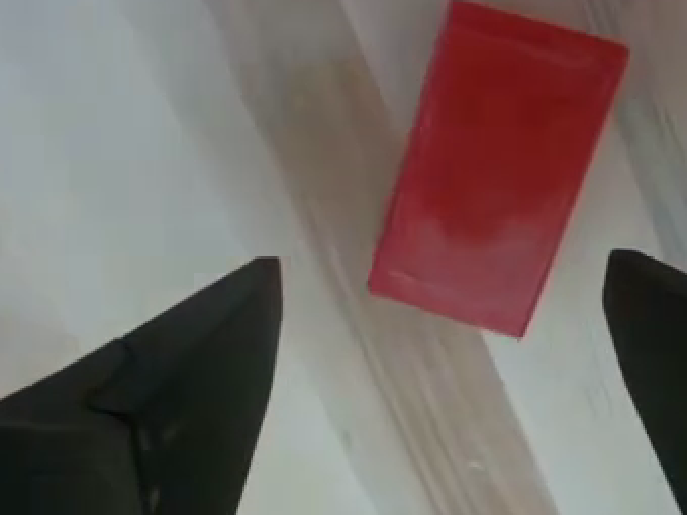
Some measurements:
Please give the horizontal and the vertical move that line up the jaws with the flat red rectangle at x=496, y=166. [meters]
right 0.009 / up 0.015

how far do I still have to push forward to be even with the flat red rectangle at x=496, y=166
[meters] Just the number.
0.019

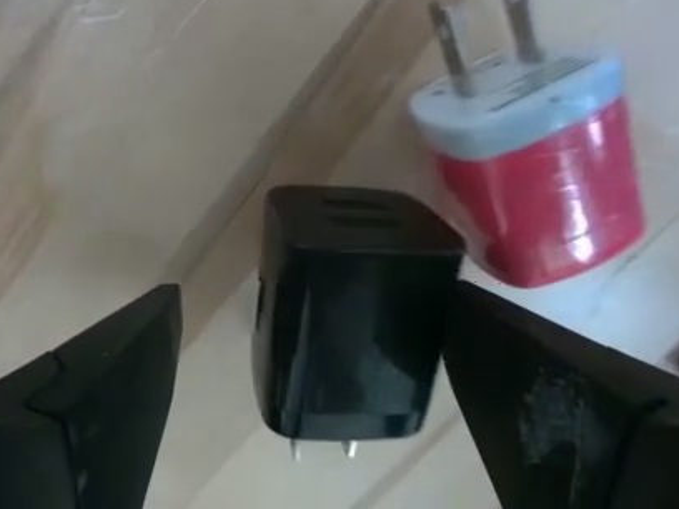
Please give the horizontal and the vertical move that line up the jaws with the red charger at x=541, y=175. [meters]
right 0.036 / up 0.031

